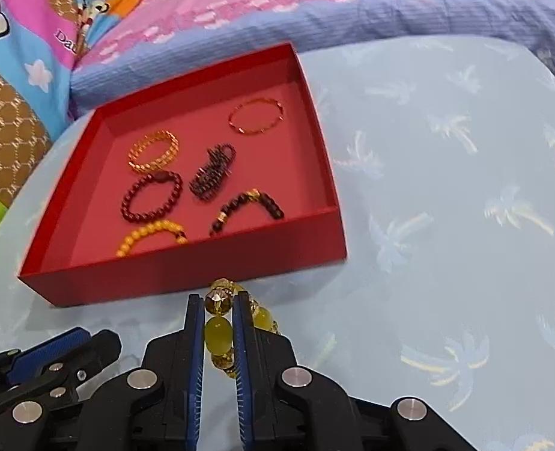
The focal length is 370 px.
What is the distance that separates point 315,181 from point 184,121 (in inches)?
7.46

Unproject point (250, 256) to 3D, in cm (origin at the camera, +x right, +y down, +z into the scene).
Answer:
(-1.6, 1.8, 22.2)

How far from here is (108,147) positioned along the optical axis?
399 mm

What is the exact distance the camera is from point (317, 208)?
266mm

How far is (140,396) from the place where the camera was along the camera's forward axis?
0.221ft

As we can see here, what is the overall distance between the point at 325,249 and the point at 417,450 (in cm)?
16.8

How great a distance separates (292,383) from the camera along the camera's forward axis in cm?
7.5

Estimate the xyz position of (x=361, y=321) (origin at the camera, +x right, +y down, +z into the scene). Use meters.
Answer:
(0.050, 0.055, 0.208)

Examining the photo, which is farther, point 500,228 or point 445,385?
point 500,228

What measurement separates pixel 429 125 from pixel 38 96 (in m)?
0.53

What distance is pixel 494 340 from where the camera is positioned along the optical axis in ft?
0.58

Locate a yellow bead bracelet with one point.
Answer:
[219, 332]

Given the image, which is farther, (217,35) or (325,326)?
(217,35)

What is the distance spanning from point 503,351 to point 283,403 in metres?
0.16

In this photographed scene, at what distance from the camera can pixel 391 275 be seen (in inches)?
8.69

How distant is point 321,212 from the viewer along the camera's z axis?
0.20 metres

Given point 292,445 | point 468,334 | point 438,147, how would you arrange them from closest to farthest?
point 292,445, point 468,334, point 438,147

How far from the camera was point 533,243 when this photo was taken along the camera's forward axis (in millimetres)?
202
